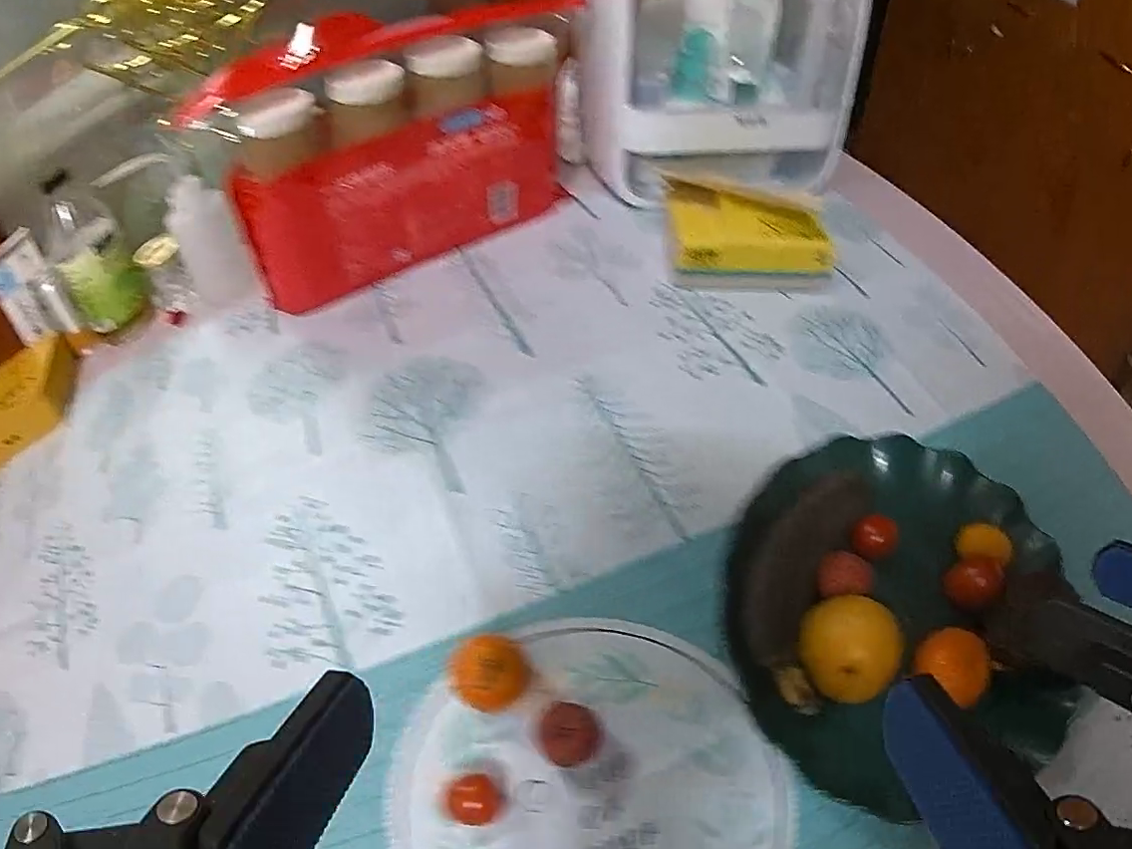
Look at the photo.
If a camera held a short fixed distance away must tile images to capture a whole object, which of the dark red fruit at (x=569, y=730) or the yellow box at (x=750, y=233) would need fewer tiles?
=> the dark red fruit
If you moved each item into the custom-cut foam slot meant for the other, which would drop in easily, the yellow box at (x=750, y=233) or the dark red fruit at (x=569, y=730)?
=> the dark red fruit
